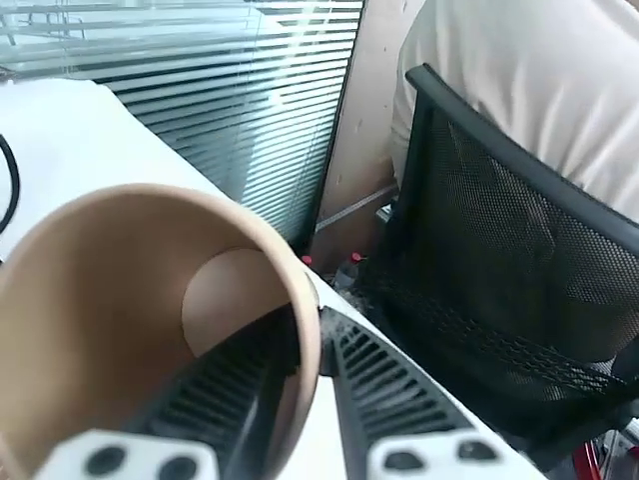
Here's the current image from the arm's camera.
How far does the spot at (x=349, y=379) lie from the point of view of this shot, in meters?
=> approx. 0.101 m
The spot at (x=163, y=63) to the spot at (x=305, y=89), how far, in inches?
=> approx. 13.7 in
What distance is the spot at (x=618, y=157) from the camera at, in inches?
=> approx. 17.1 in
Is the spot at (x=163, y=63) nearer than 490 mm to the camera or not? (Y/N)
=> N
